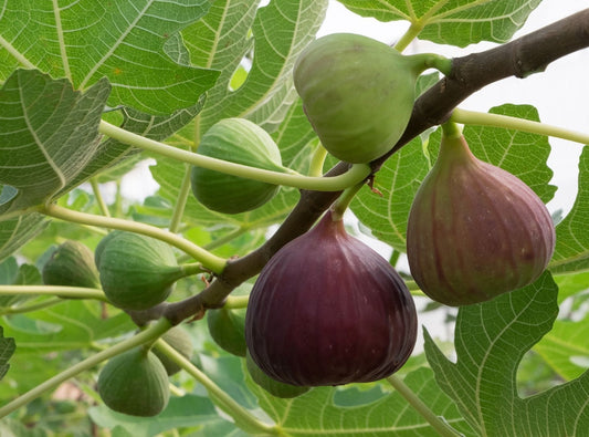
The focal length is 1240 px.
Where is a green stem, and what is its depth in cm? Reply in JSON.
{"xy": [238, 167], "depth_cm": 41.8}
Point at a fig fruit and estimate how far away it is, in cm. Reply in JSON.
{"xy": [329, 311], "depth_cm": 39.0}
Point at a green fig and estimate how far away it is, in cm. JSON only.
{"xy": [475, 228], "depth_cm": 38.4}
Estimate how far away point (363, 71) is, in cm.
36.5
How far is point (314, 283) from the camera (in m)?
0.396
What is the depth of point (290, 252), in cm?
40.9
